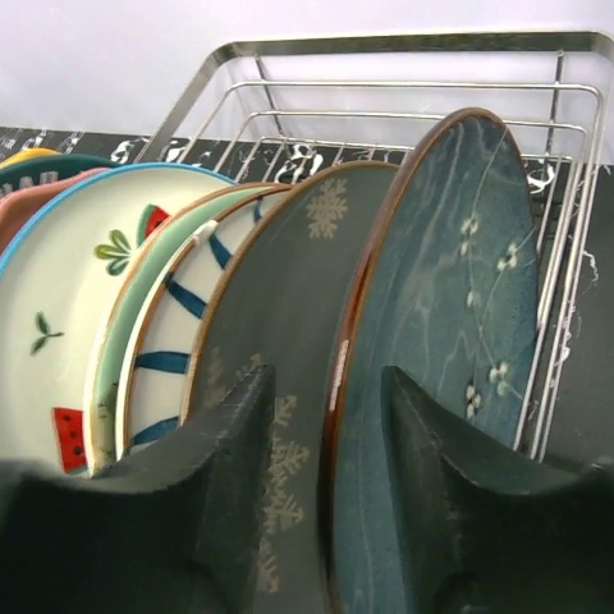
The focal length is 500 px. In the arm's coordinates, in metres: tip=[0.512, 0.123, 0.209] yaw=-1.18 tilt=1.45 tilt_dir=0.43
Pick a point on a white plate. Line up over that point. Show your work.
White plate: pixel (155, 363)
Where the gripper would land: (414, 510)
Error right in the image ~ -0.069 m
Error up in the image ~ 0.020 m
Image right, in the arm's axes = (cos(yaw), sin(yaw)) = (cos(-1.18), sin(-1.18)) = (0.381, -0.925)
Image up, in the arm's axes = (-sin(yaw), cos(yaw)) = (0.925, 0.381)
Move = error right * image right + error up * image up = -0.069 * (0.381, -0.925) + 0.020 * (0.925, 0.381) = (-0.008, 0.071) m
New position = tip + move = (0.512, 0.123) + (-0.008, 0.071) = (0.504, 0.194) m
Length of the move = sqrt((-0.008)**2 + 0.071**2) = 0.071 m
Lined up to begin with (within 0.02 m)? 0.071 >= 0.02, so no
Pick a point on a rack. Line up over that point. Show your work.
Rack: pixel (362, 96)
Where the gripper would land: (414, 510)
Error right in the image ~ -0.004 m
Error up in the image ~ 0.308 m
Image right, in the arm's axes = (cos(yaw), sin(yaw)) = (cos(-1.18), sin(-1.18)) = (0.381, -0.925)
Image up, in the arm's axes = (-sin(yaw), cos(yaw)) = (0.925, 0.381)
Move = error right * image right + error up * image up = -0.004 * (0.381, -0.925) + 0.308 * (0.925, 0.381) = (0.283, 0.121) m
New position = tip + move = (0.512, 0.123) + (0.283, 0.121) = (0.795, 0.244) m
Length of the move = sqrt(0.283**2 + 0.121**2) = 0.308 m
Lined up to begin with (within 0.02 m)? 0.308 >= 0.02, so no
